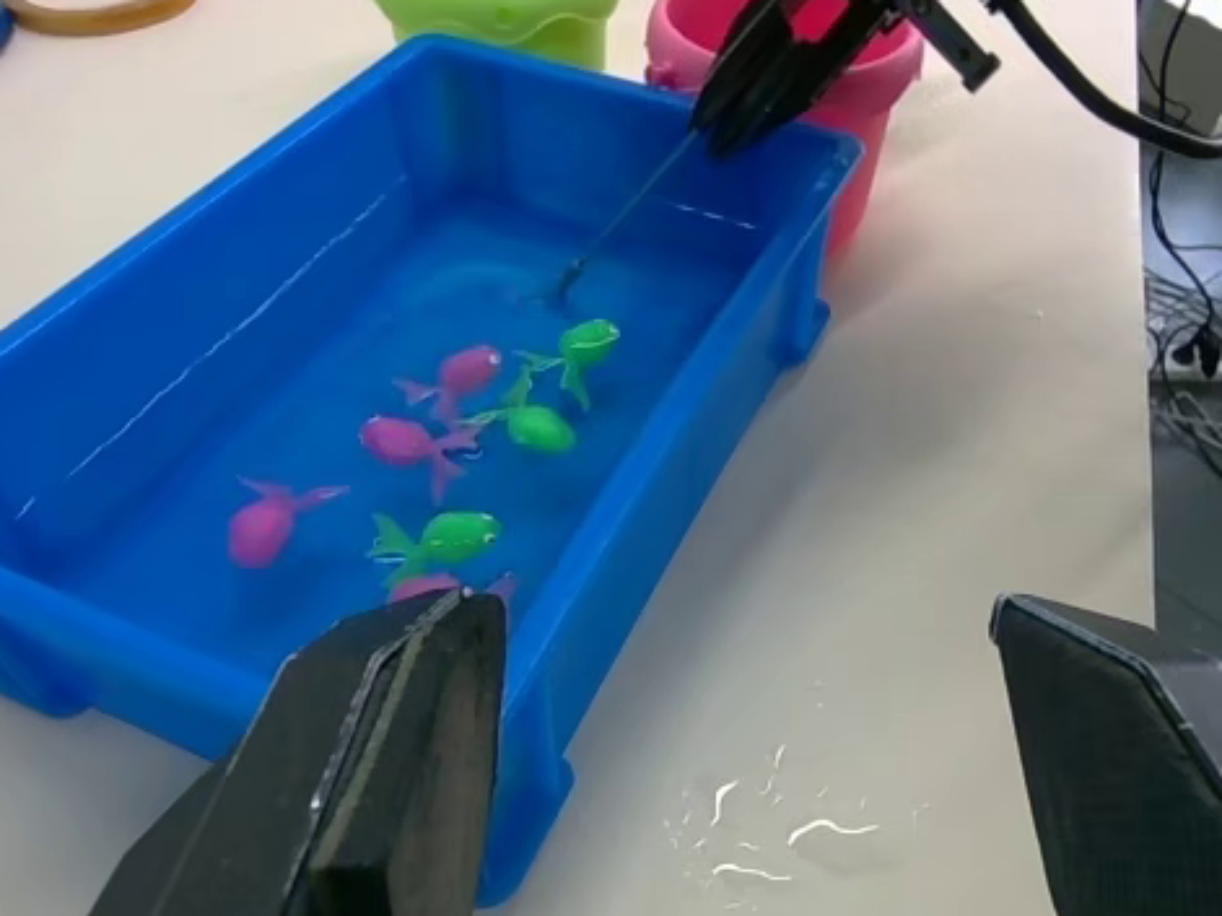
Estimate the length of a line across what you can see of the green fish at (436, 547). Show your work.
Actual span ≈ 3.7 cm
Endpoints: (369, 550), (488, 546)
Span in pixels = √((488 - 369)² + (550 - 546)²) = 119 px
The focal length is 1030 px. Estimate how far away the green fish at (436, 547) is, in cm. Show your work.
Distance = focal length · actual span / span in pixels = 1030 · 3.7 / 119 = 32.0 cm
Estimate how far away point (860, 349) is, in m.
0.42
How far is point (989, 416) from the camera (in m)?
0.41
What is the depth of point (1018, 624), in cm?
9.5
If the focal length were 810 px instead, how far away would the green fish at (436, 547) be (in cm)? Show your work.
Distance = focal length · actual span / span in pixels = 810 · 3.7 / 119 = 25.2 cm
